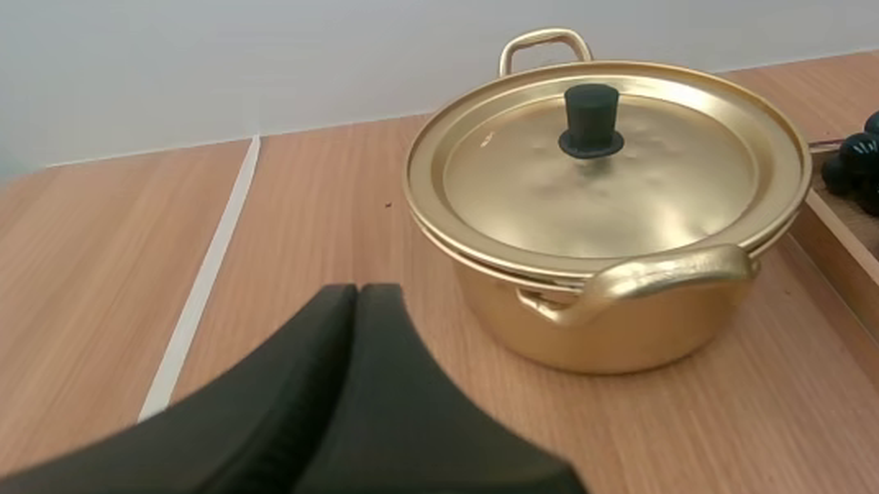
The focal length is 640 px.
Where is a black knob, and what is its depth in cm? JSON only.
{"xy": [592, 137], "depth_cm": 26.9}
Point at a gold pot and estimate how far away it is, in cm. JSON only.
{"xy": [607, 214], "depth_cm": 24.5}
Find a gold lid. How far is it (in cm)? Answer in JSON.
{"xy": [712, 166], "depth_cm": 26.1}
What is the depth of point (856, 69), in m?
0.461
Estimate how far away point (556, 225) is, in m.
0.246
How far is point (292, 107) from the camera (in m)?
0.495
